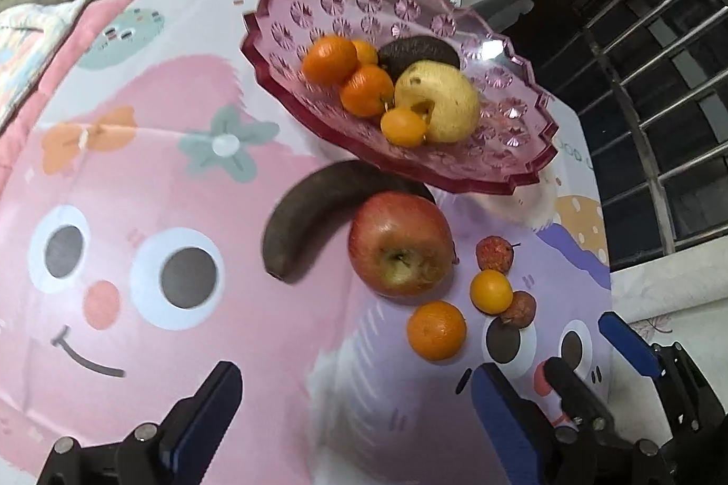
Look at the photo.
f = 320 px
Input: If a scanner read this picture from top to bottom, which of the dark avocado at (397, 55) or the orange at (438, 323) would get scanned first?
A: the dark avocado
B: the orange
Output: A
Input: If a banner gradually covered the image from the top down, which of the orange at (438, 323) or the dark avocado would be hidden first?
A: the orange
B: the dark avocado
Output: B
